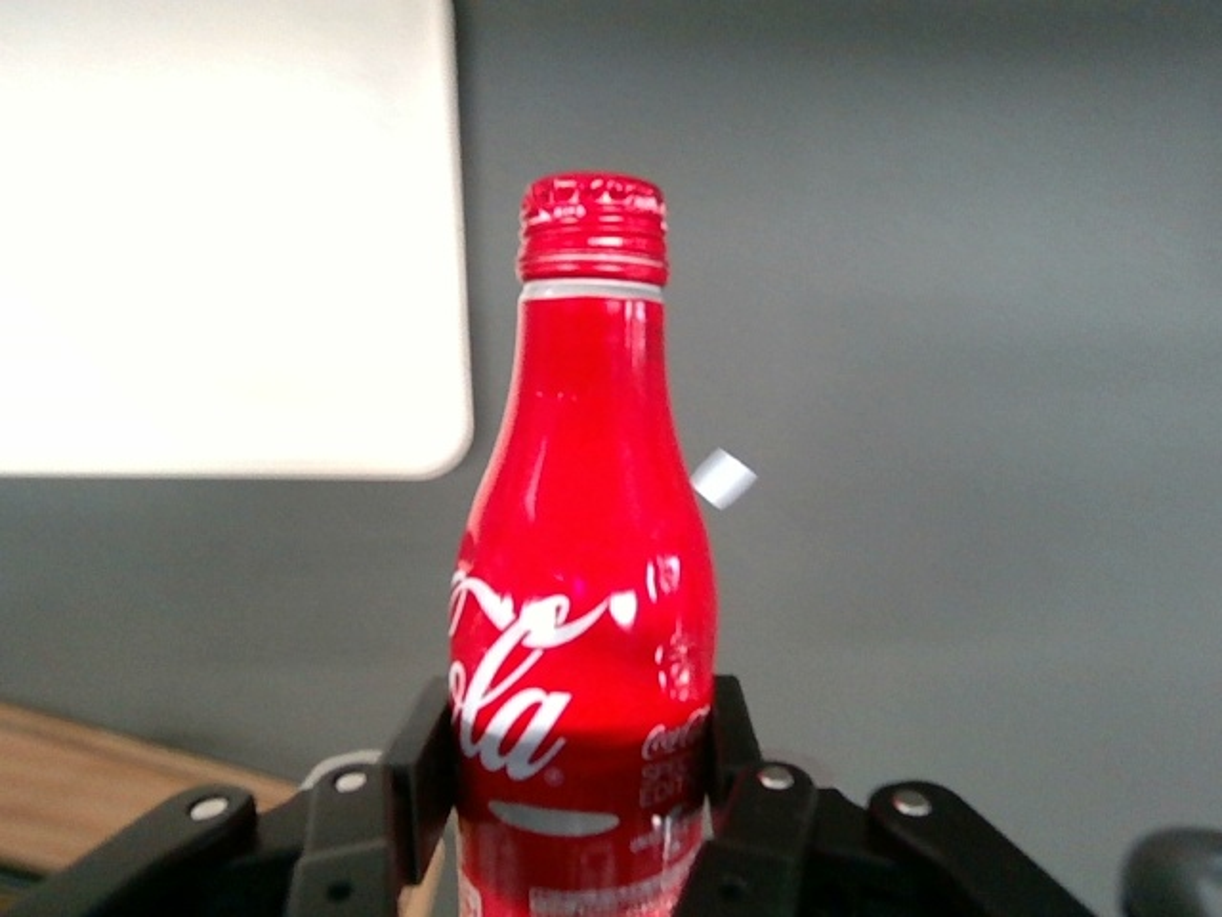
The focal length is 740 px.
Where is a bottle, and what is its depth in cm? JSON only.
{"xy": [583, 593], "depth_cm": 12.1}
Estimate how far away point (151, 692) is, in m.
0.462
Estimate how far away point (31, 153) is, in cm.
37.0
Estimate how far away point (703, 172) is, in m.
0.384
